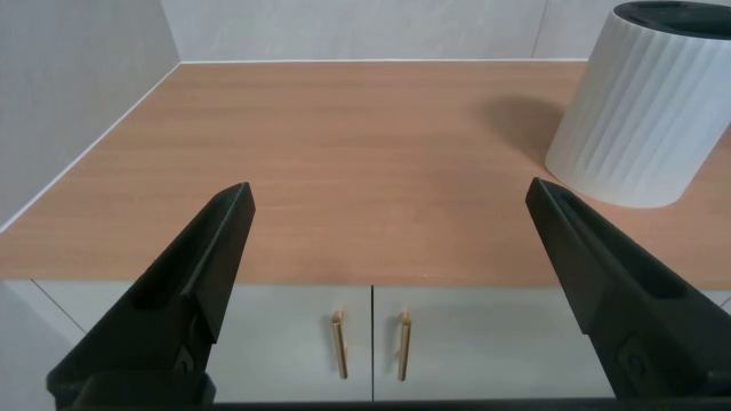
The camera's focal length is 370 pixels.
is the spot at (227, 135) closer than 14 inches to the camera
(1) No
(2) Yes

(1) No

Of the spot at (482, 130) and the spot at (603, 58), which one is farther from the camera?
(1) the spot at (603, 58)
(2) the spot at (482, 130)

(2) the spot at (482, 130)

How far away from the viewer does the spot at (64, 160) sit?
(1) 21.4 inches
(2) 9.8 inches

(1) 21.4 inches

Is the separation between the spot at (587, 17) and the camera under 67 inches?
(1) No
(2) Yes

(2) Yes

Depth order question: does the spot at (329, 303) come after the spot at (439, 170) going away from the camera?
(1) No
(2) Yes

(1) No

Estimate the true distance between the spot at (329, 303) and the spot at (64, 160).
(1) 5.3 inches
(2) 11.9 inches
(3) 7.9 inches
(4) 17.9 inches

(4) 17.9 inches

